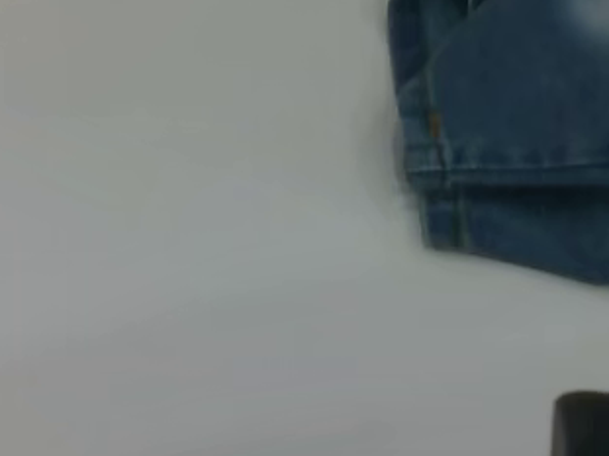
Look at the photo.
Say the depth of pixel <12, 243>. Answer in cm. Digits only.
52.6

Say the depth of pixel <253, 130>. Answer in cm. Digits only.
55.7

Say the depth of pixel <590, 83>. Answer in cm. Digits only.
52.8

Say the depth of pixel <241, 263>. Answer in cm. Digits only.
51.6

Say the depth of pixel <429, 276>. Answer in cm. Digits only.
50.9

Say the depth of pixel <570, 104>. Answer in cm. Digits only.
52.2

